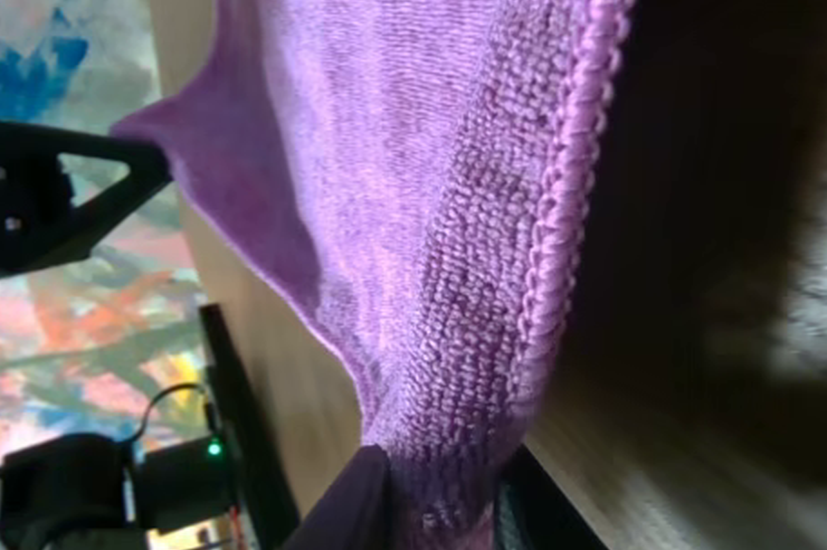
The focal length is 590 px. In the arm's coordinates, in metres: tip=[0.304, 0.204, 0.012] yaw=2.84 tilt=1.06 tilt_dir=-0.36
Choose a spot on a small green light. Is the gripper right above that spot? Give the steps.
Small green light: pixel (212, 451)
Spot straight below the gripper: (568, 436)
Gap right in the picture ≈ -0.338 m
Gap up in the picture ≈ -0.227 m
Picture right, in the arm's axes = (cos(yaw), sin(yaw)) = (cos(2.84), sin(2.84)) = (-0.955, 0.297)
Picture up, in the arm's axes = (-sin(yaw), cos(yaw)) = (-0.297, -0.955)
Move = gap right × picture right + gap up × picture up = -0.338 × (-0.955, 0.297) + (-0.227) × (-0.297, -0.955) = (0.390, 0.116) m
Target = tip + move = (0.304, 0.204) + (0.390, 0.116) = (0.694, 0.320) m
Distance to move = √(0.390² + 0.116²) = 0.407 m
Lined up (within 0.02 m)? 0.407 ≥ 0.02, so no
